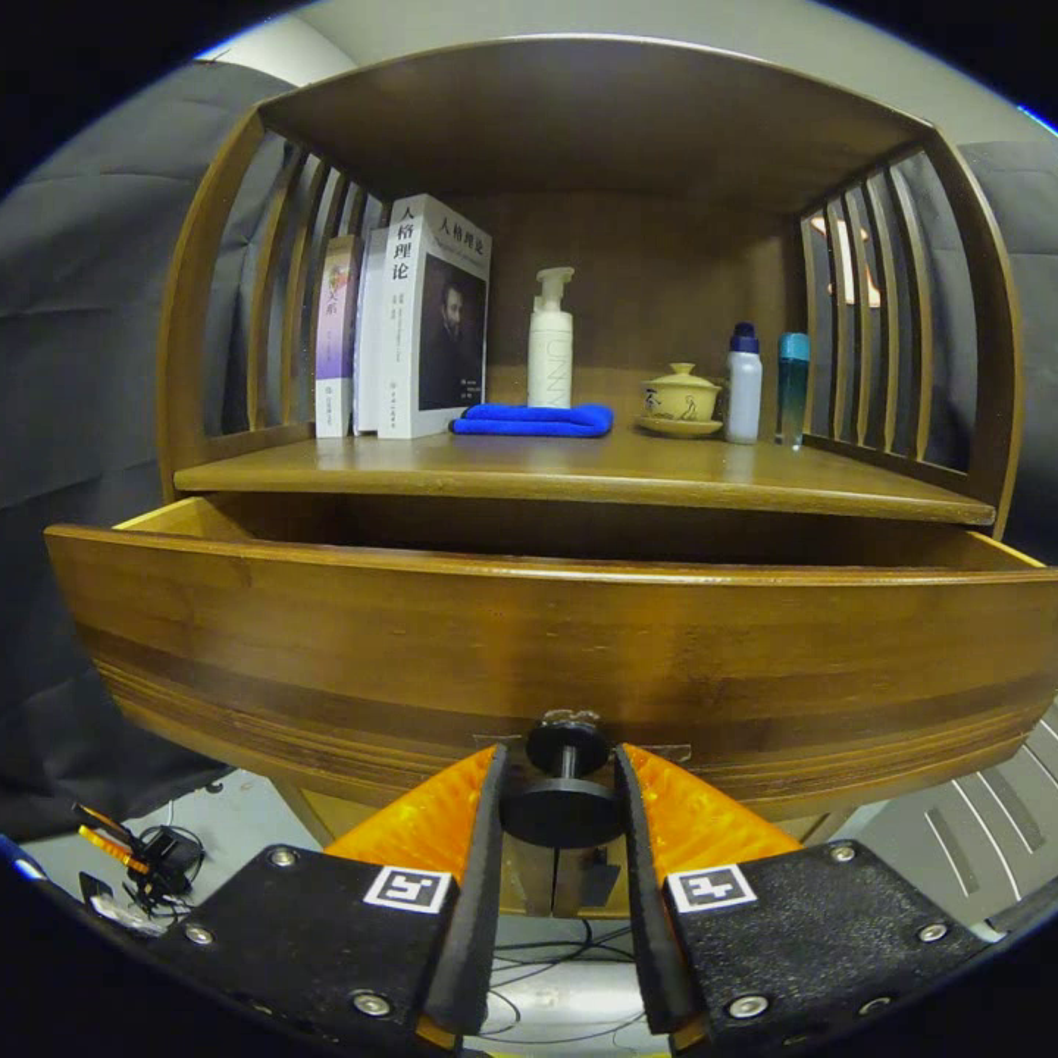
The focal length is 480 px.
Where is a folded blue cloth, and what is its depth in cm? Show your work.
Position in the image: (535, 422)
Opposite edges: (454, 420), (613, 420)
Apparent span = 613 - 454 = 159 px
Real span ≈ 14.4 cm
Depth = focal length · real span / apparent span = 480 · 14.4 / 159 = 43.5 cm
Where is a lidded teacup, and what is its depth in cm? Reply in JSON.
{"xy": [682, 397], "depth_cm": 42.6}
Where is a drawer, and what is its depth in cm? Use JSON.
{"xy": [578, 660], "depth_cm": 12.3}
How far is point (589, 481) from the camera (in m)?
0.231
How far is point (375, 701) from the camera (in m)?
0.133
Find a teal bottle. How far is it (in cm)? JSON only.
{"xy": [794, 385], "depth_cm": 44.6}
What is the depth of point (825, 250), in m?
0.399
